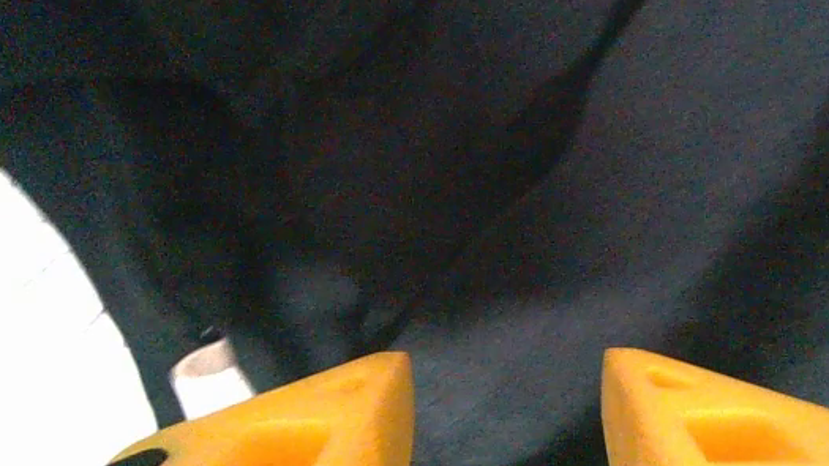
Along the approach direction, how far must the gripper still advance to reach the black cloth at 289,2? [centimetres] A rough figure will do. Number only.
5

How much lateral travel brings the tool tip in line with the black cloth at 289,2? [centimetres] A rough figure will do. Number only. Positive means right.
-4

